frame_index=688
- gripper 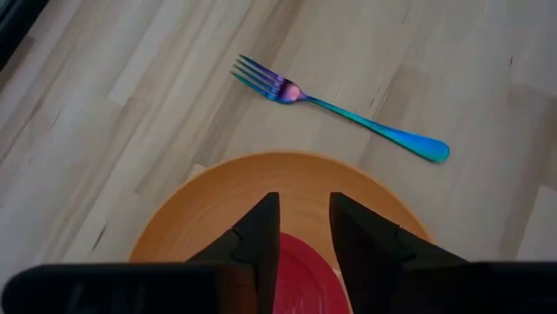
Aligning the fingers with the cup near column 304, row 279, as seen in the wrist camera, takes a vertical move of 4.4 inches down.
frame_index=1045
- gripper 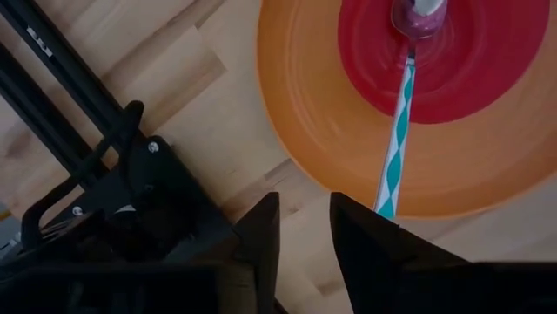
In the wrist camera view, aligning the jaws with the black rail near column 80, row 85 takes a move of 7.4 inches left and 1.3 inches up.
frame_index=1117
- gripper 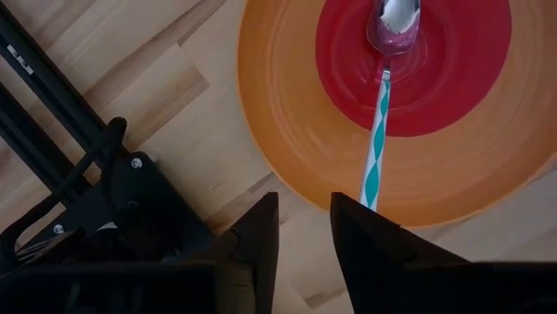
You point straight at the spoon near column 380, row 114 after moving 2.2 inches right and 0.8 inches up.
